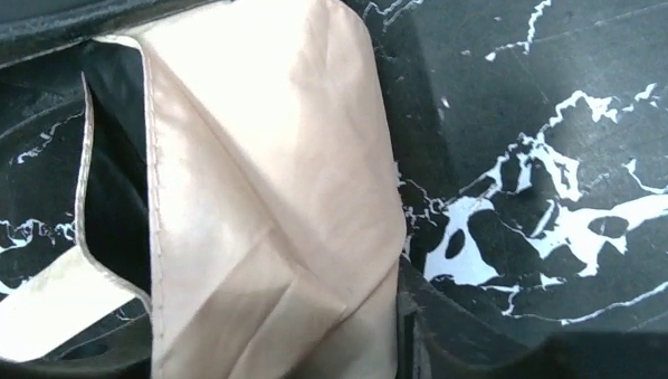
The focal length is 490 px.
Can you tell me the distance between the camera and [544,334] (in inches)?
5.61

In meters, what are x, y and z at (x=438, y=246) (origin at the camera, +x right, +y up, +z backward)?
(0.033, -0.018, -0.150)

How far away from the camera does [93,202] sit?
0.097m

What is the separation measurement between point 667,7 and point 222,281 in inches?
5.01

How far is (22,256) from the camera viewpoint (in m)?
0.212

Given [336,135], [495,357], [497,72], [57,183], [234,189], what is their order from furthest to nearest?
[57,183] → [497,72] → [336,135] → [234,189] → [495,357]

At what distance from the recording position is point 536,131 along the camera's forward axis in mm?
136

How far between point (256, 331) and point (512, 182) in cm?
8.9

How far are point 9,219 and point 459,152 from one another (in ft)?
0.634

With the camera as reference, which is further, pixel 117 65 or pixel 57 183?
pixel 57 183

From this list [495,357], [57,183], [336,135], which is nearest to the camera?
[495,357]

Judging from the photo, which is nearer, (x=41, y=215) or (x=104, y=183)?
(x=104, y=183)

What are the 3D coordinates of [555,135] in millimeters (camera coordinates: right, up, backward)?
(62, 15, -135)

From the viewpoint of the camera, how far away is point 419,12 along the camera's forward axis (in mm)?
143

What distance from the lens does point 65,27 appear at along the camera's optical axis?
9.7 centimetres

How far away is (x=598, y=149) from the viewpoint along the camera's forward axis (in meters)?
0.131

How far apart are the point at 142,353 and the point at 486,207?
105mm

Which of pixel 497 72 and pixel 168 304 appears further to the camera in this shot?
pixel 497 72

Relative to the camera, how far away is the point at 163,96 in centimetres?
9.0

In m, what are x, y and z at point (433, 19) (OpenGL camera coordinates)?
(0.029, 0.049, -0.142)

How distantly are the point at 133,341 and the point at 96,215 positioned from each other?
30 mm

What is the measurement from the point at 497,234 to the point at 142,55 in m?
0.106

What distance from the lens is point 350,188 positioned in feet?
0.363
